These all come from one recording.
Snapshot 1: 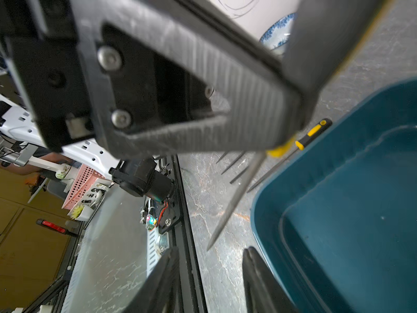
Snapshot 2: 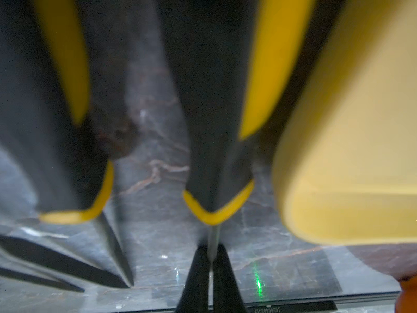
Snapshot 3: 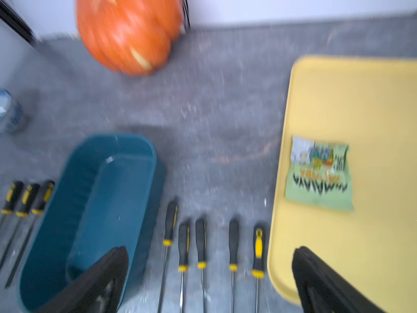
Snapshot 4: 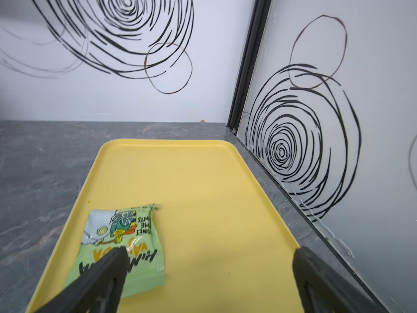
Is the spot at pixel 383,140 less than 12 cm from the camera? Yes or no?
no

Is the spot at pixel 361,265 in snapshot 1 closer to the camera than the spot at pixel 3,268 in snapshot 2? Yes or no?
no

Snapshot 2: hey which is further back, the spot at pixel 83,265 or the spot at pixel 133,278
the spot at pixel 133,278

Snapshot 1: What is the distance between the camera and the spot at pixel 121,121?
7.3 cm

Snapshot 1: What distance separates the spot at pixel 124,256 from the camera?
45.5 cm

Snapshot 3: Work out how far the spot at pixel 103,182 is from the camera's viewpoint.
33.9 cm

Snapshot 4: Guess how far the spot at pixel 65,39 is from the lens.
37.5 cm

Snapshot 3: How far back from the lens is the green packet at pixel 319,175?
26.6 cm

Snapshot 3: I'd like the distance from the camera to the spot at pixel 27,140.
42.9 cm

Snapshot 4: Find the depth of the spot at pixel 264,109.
46.4 cm

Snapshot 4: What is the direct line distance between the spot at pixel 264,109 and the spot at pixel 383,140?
26.4 cm

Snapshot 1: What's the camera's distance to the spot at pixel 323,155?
21.9 cm

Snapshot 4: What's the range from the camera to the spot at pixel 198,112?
54.2 cm

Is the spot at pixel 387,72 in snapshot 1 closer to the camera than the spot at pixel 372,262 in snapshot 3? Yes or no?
no

